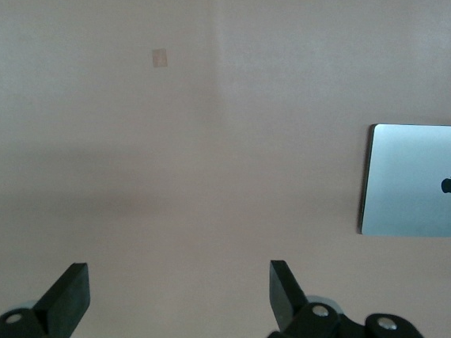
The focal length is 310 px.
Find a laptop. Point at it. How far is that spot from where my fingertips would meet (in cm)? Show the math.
Where the fingertips would meet: pixel (181, 267), depth ≈ 16.4 cm
Laptop: pixel (406, 203), depth ≈ 56.4 cm
Ahead = object depth − fingertip depth = 56.4 − 16.4 = 40.0 cm
Right of the fingertips ≈ 39.3 cm
Down from the fingertips ≈ 3.3 cm
Straight-line distance = √(ahead² + right² + down²) = √(40.0² + 39.3² + 3.3²) = 56.2 cm
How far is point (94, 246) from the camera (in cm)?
56.5
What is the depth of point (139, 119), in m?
0.532
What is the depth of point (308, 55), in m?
0.523
